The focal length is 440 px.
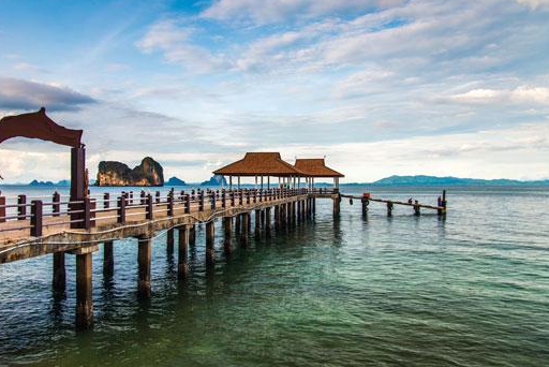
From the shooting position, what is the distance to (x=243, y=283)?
19341mm

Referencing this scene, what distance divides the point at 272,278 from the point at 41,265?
13369 mm

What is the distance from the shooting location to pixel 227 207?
24.6 m

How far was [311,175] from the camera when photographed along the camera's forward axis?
57514 mm

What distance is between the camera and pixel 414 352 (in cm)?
1183

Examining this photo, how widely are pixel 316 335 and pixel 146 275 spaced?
6.89m

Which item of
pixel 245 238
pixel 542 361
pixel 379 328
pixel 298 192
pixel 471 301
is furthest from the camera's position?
pixel 298 192

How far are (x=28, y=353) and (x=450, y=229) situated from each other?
130ft

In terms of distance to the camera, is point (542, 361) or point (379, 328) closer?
point (542, 361)

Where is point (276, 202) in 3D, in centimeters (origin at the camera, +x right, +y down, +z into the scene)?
(11, 155, 3598)

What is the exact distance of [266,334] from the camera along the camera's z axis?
42.7 ft

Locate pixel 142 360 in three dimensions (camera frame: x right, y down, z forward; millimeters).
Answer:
(-3378, 4497, 11028)

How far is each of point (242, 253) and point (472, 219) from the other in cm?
3715

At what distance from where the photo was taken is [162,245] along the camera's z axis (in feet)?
109

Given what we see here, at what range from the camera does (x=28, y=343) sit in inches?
472

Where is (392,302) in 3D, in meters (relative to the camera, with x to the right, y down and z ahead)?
(4.46, 4.47, 16.70)

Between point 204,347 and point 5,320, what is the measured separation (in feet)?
23.7

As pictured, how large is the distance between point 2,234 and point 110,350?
4146 millimetres

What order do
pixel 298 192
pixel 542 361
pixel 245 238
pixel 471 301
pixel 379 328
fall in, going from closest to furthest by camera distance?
1. pixel 542 361
2. pixel 379 328
3. pixel 471 301
4. pixel 245 238
5. pixel 298 192

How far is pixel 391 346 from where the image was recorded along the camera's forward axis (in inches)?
483

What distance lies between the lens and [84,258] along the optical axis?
41.0 feet

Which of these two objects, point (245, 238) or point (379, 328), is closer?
point (379, 328)

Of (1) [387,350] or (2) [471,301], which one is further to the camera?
(2) [471,301]
